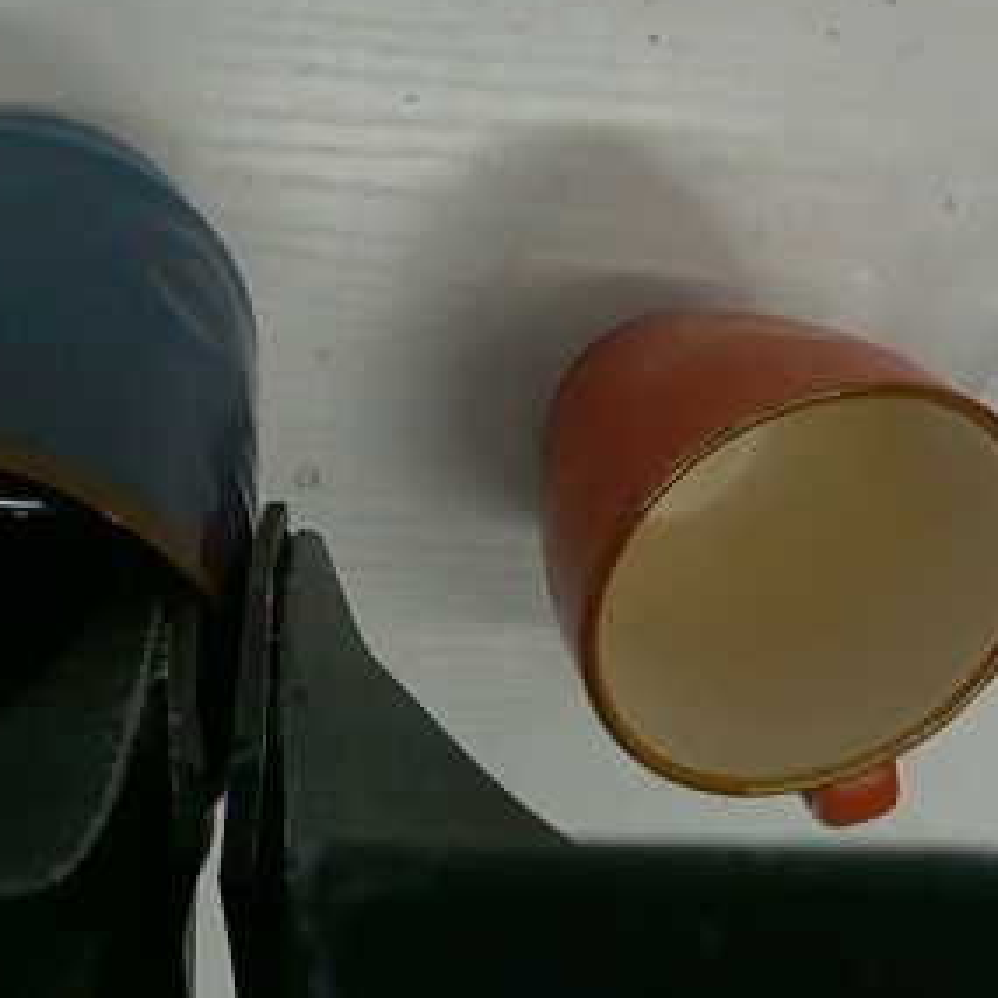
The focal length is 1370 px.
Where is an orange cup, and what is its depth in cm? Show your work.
Pixel: (796, 537)
Endpoints: (720, 794), (838, 333)
Size in pixels = √((838 − 720)² + (794 − 333)²) = 476 px
Actual size ≈ 6.5 cm
Distance = focal length × actual size / size in pixels = 1370 × 6.5 / 476 = 18.7 cm
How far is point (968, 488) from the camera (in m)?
0.174
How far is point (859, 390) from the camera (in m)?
0.165
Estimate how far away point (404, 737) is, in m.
0.094
